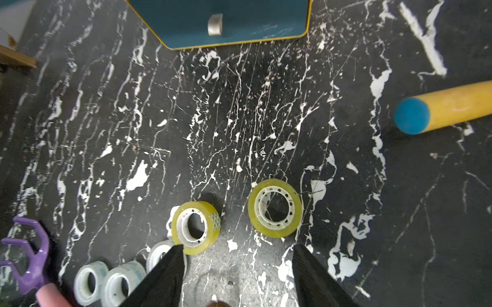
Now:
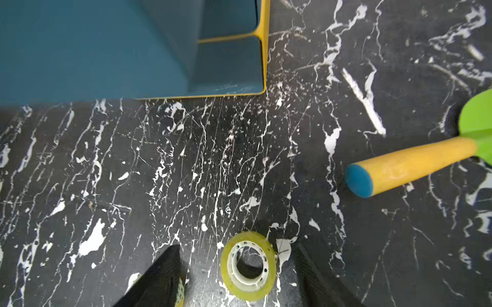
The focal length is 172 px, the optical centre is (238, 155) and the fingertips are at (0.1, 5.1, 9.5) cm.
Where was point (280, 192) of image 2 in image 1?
[318, 137]
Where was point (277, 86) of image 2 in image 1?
[320, 27]
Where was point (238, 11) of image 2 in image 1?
out of view
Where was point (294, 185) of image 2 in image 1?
[332, 130]
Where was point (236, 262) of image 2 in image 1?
[262, 206]
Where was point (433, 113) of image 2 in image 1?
out of view
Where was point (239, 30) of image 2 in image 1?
out of view
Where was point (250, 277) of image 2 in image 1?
[274, 219]
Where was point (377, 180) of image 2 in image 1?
[436, 111]
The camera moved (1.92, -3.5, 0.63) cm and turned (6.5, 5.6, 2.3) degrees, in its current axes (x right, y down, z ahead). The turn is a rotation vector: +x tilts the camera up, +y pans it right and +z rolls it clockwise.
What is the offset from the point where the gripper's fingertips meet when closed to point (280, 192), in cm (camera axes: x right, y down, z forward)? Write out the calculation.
Same point in image 1: (318, 137)
Lens distortion: small, but non-square pixels can throw off triangulation
Estimated depth ≈ 17.3 cm
Right of the camera ≈ 4.2 cm
Down from the camera ≈ 3.5 cm
Offset = (right, down, depth) - fingertips = (4.2, 3.5, 17.3) - (0.1, 5.1, 9.5) = (4.1, -1.6, 7.8) cm
Would the fingertips close on that exact spot? no
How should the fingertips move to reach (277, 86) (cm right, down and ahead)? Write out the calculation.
Same point in image 1: (320, 27)
Lens distortion: small, but non-square pixels can throw off triangulation
Estimated depth ≈ 20.7 cm
Right of the camera ≈ 4.7 cm
Down from the camera ≈ -7.8 cm
Offset = (right, down, depth) - fingertips = (4.7, -7.8, 20.7) - (0.1, 5.1, 9.5) = (4.6, -12.9, 11.2) cm
Would the fingertips close on that exact spot? no
